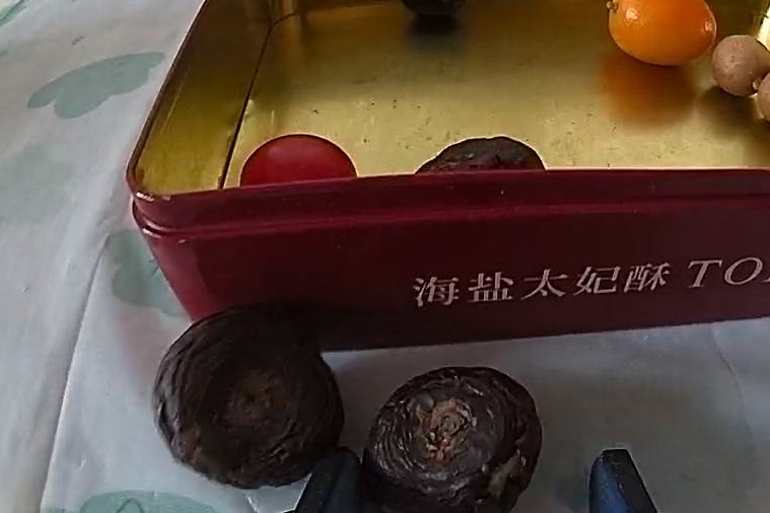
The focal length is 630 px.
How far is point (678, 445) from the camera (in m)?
0.132
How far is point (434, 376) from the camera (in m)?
0.121
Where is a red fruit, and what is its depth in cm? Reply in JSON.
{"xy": [280, 160], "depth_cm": 14.9}
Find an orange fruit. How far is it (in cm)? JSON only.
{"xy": [663, 22], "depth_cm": 20.4}
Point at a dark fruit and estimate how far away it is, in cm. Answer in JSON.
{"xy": [456, 444], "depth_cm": 11.0}
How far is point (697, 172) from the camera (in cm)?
11.2
